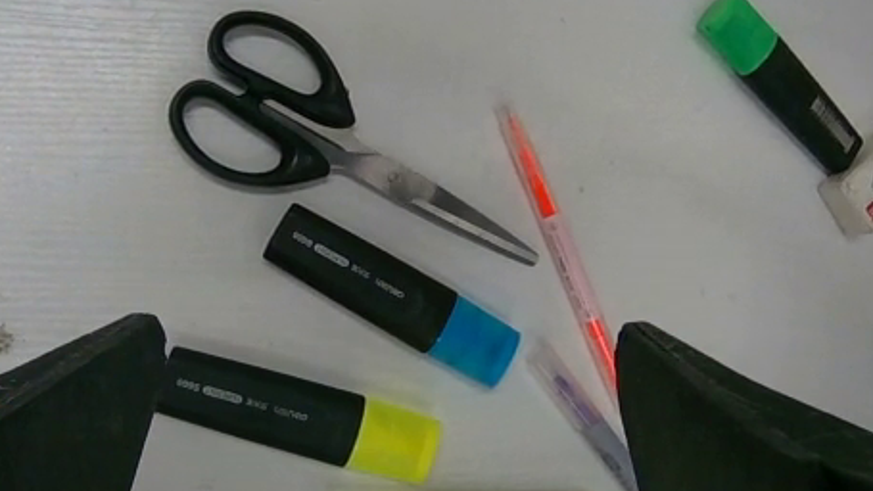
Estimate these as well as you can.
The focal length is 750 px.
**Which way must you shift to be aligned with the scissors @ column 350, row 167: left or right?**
left

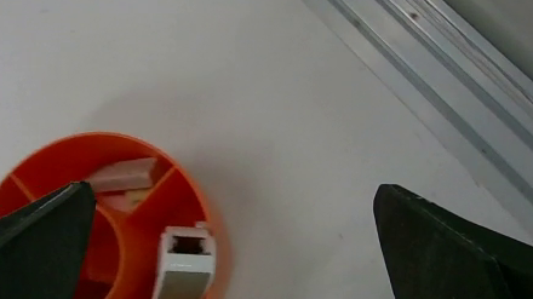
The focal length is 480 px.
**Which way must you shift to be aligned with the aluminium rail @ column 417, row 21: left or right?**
right

